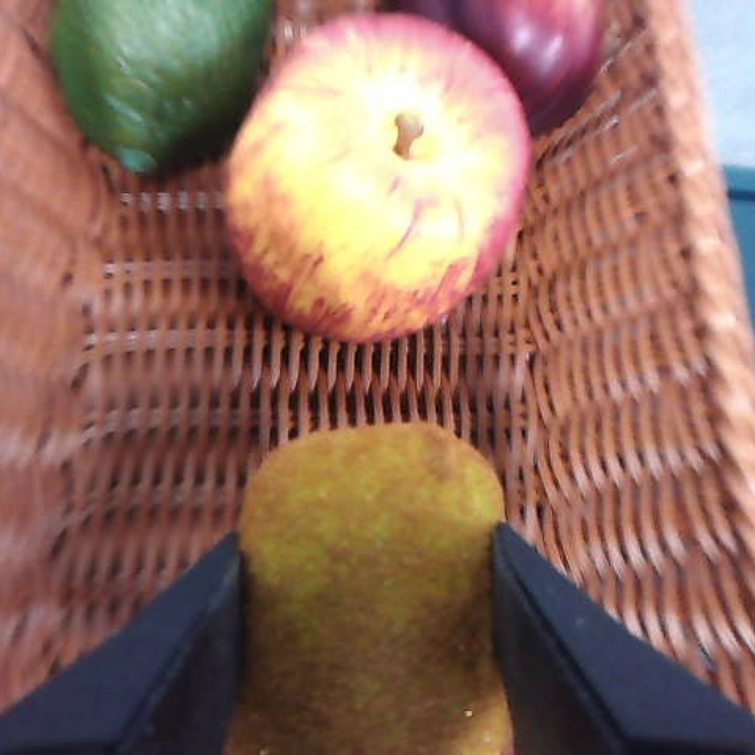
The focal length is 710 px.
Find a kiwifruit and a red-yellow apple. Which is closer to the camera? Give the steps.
Kiwifruit: at (371, 592), depth ≈ 10.3 cm
Red-yellow apple: at (378, 173), depth ≈ 15.1 cm
Depths: 10.3 < 15.1
Answer: kiwifruit
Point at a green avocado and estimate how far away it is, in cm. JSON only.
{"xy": [153, 73], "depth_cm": 17.5}
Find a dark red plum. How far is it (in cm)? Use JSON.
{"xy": [534, 49], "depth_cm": 18.5}
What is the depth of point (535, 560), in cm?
10.6
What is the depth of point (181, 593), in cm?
9.8
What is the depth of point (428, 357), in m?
0.22
